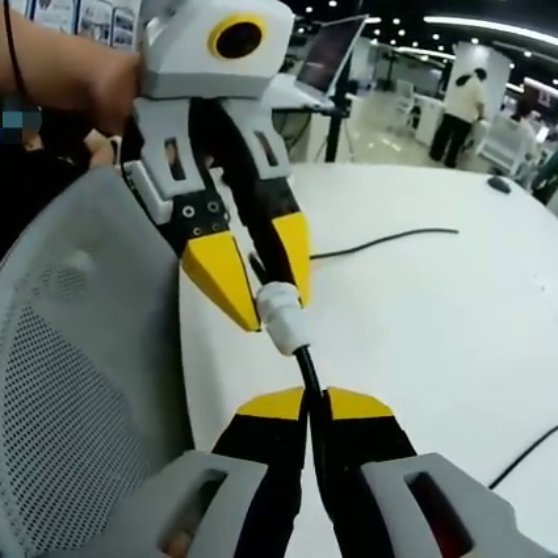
1. Does the gland measure wider than 1 centimeter across?
A. No
B. Yes
B. Yes
2. Please tell me the depth of the gland as seen from the camera.
A. 22.7 centimeters
B. 12.2 centimeters
C. 6.5 centimeters
D. 42.4 centimeters
B. 12.2 centimeters
